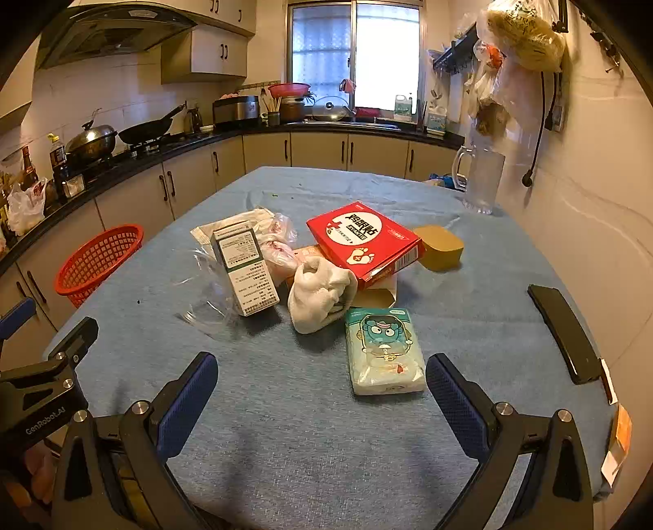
[request] Is it the spot at (282, 416) or the spot at (284, 353) that's closer to the camera?
[reply] spot at (282, 416)
[request] How far from the camera would you say the red box at (361, 239) is, in mm? Number only.
[reply] 239
[request] Taking depth into account, what's the distance between the spot at (434, 476) and the tissue pack at (383, 350), in mm? Number only.
[reply] 102
[request] Please tell me the depth of the spot at (123, 204) as seen from the camera. (Unit: mm) Number only.
[reply] 732
